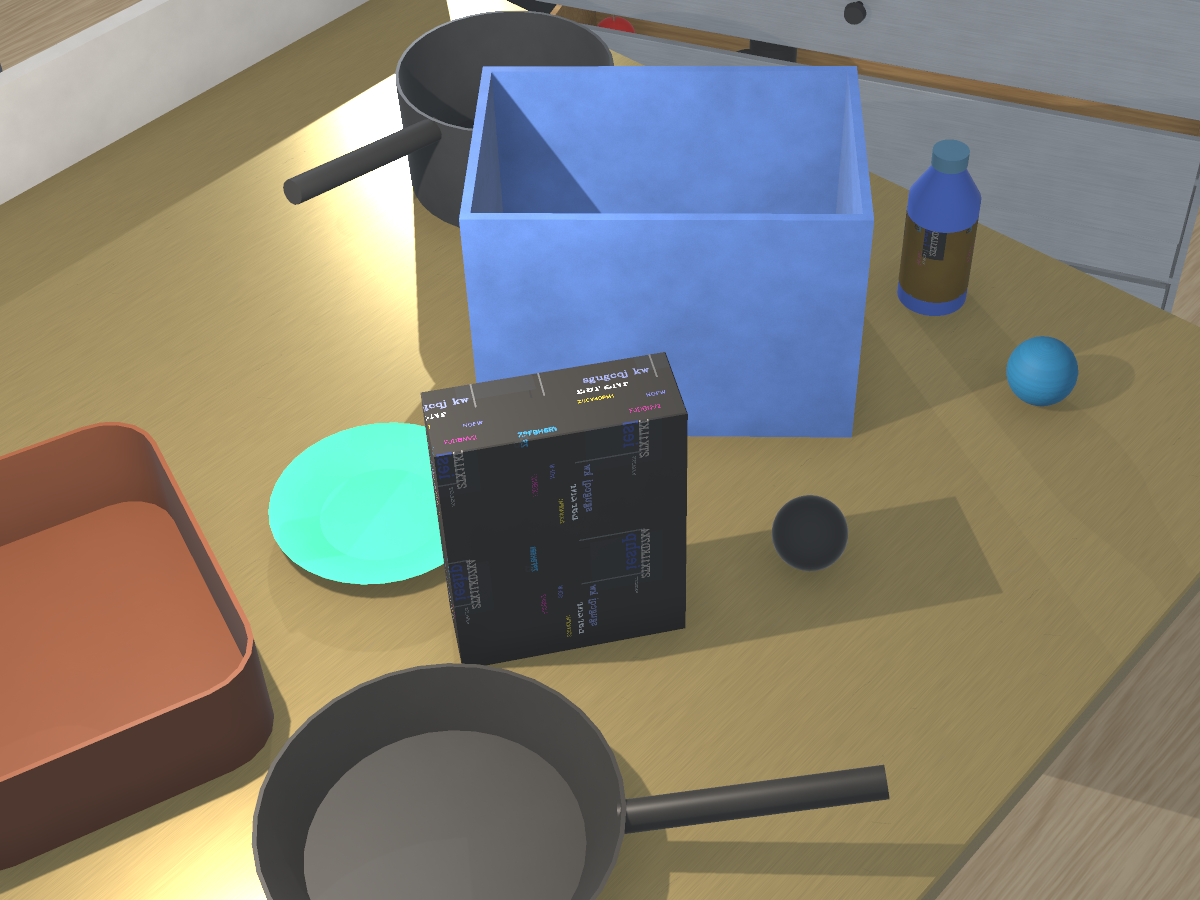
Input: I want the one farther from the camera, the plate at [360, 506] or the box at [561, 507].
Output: the plate
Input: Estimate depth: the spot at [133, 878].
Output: roughly 1.15 metres
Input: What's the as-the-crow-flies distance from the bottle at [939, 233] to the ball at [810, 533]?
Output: roughly 0.32 metres
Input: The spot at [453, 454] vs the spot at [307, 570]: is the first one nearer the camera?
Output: yes
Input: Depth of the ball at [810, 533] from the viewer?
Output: roughly 1.28 metres
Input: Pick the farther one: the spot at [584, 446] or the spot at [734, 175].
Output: the spot at [734, 175]
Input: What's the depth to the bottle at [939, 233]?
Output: roughly 1.46 metres
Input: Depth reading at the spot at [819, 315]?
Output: roughly 1.33 metres
